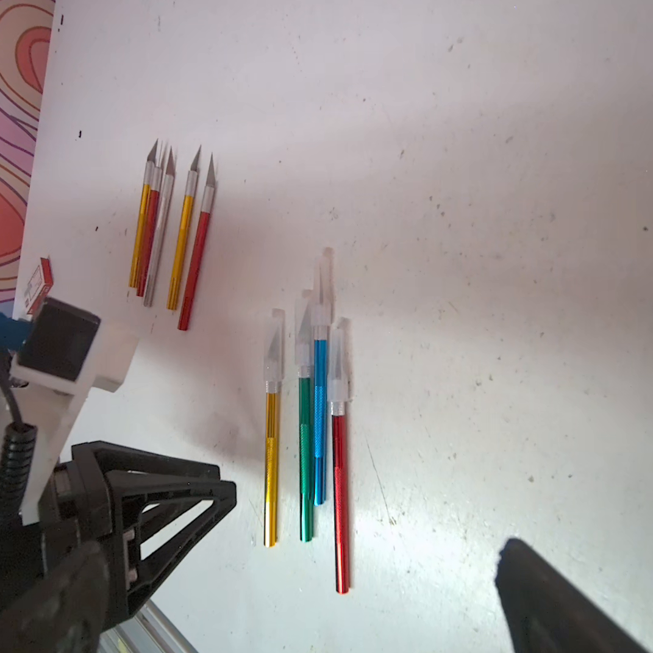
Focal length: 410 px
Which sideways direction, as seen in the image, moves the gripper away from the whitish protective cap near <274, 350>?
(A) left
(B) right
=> B
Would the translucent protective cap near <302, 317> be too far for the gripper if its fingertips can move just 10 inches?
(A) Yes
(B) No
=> B
